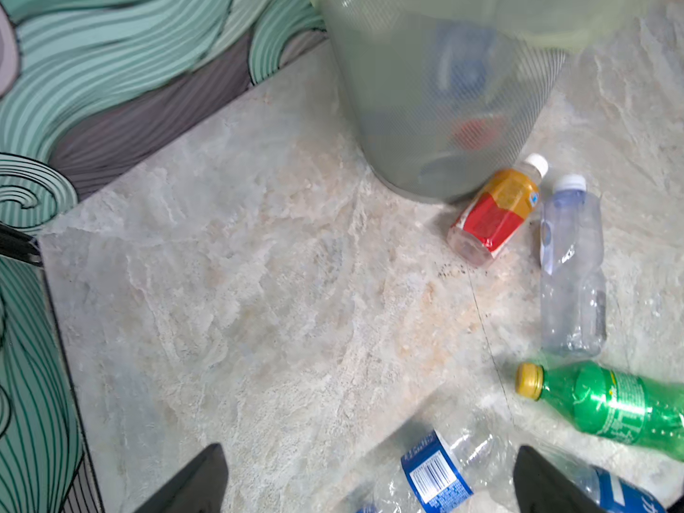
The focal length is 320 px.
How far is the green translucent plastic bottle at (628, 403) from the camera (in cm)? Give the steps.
Physical span ≈ 5.6 cm
Opposite edges: (618, 441), (637, 376)
Apparent span = √((637 − 618)² + (441 − 376)²) = 68 px
Distance from the camera = focal length × physical span / apparent span = 320 × 5.6 / 68 = 26.4 cm
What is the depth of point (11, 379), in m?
0.391
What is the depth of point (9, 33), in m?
0.351
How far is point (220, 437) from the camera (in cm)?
35.9
